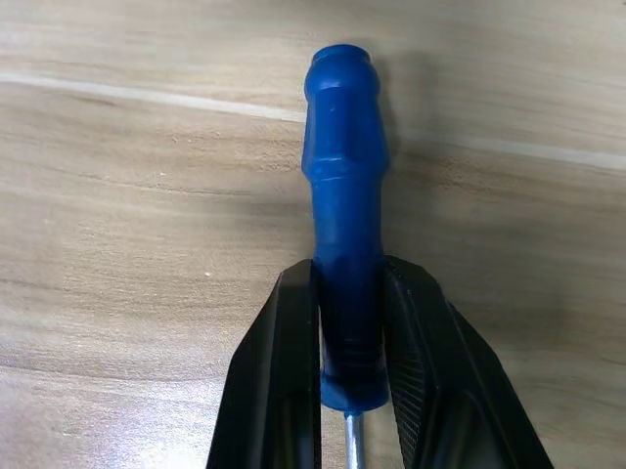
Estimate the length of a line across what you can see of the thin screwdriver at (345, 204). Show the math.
Physical span: about 9.0 cm
Endpoints: (345, 45), (345, 413)
Apparent span = 413 - 45 = 368 px
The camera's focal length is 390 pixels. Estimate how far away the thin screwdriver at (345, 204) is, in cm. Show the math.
Distance from the camera = focal length * physical span / apparent span = 390 * 9.0 / 368 = 9.5 cm
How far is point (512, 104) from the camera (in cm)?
11.6
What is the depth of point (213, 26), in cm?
11.8
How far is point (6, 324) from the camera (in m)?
0.108
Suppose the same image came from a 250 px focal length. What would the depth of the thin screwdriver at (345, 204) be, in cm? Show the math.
Distance from the camera = focal length * physical span / apparent span = 250 * 9.0 / 368 = 6.1 cm
